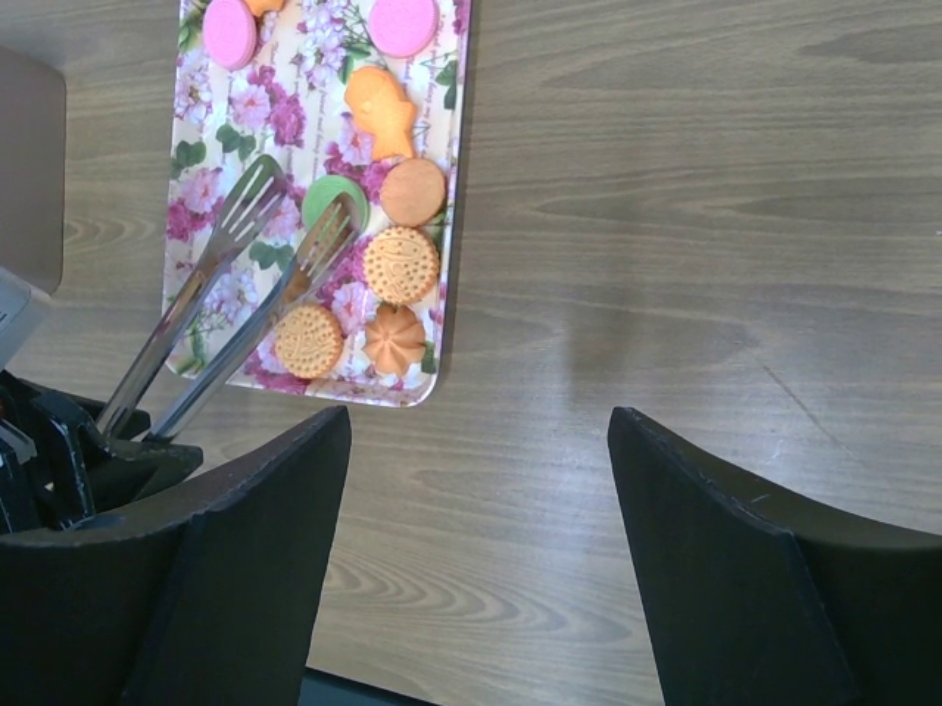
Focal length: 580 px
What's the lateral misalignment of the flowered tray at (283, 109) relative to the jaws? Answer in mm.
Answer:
129 mm to the left
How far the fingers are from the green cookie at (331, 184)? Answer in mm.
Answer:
269 mm
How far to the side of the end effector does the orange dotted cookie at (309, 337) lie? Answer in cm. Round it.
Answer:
11 cm to the left
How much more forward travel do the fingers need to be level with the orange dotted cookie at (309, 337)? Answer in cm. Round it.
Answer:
16 cm
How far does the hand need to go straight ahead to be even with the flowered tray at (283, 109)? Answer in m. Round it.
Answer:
0.29 m
